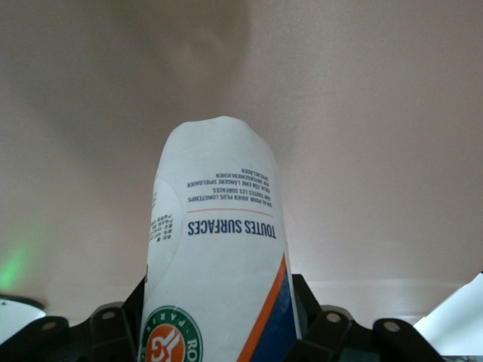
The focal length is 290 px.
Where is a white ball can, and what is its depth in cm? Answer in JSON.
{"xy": [220, 301], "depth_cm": 10.7}
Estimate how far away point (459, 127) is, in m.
0.29
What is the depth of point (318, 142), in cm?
30.3
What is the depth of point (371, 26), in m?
0.22
